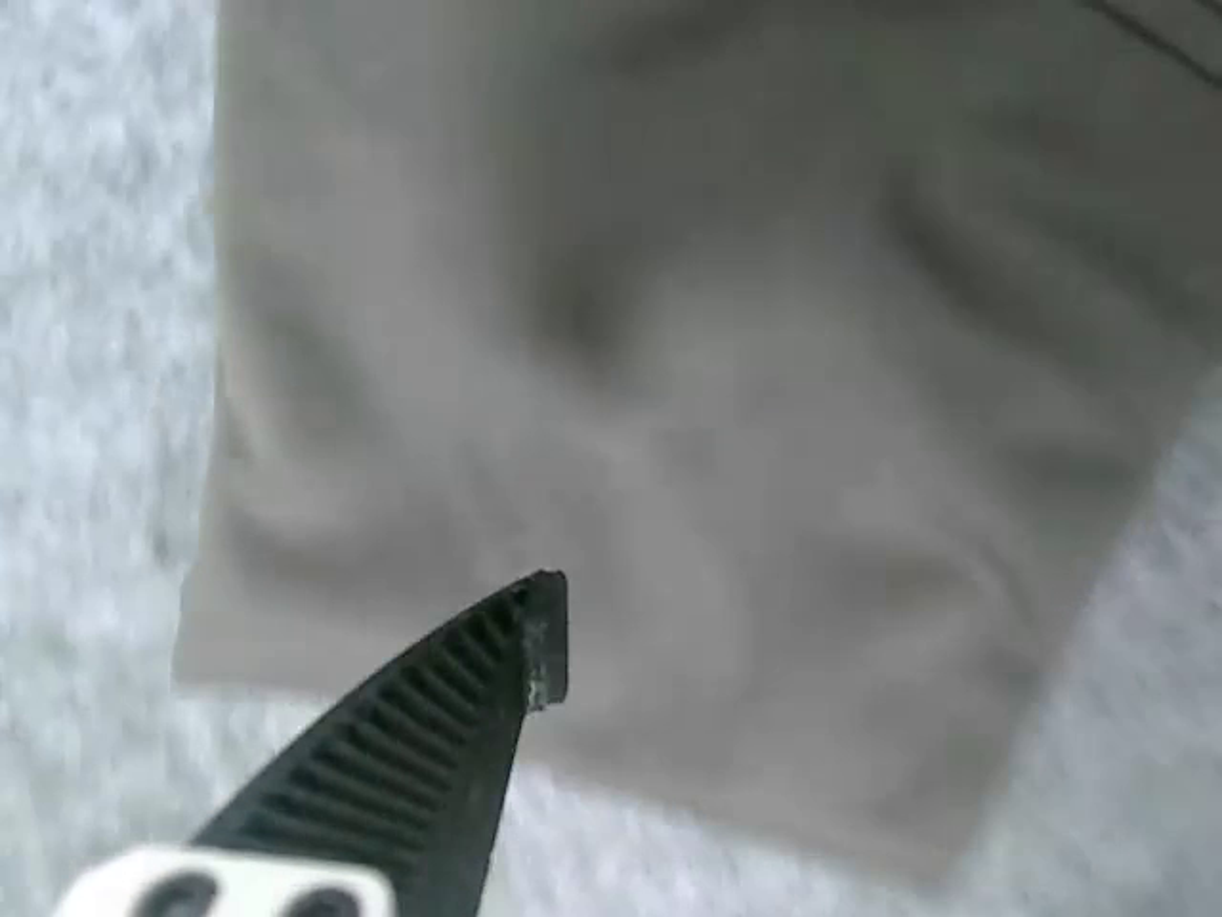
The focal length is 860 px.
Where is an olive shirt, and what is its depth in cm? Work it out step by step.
Location: (726, 384)
Edge pixels: (218, 389), (1161, 451)
Span in the image = √((1161 - 218)² + (451 - 389)²) = 945 px
Real span ≈ 18.3 cm
Distance from the camera = focal length · real span / span in the image = 860 · 18.3 / 945 = 16.7 cm
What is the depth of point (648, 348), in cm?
16.3
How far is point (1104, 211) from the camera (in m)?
0.147
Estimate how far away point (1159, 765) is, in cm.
18.1
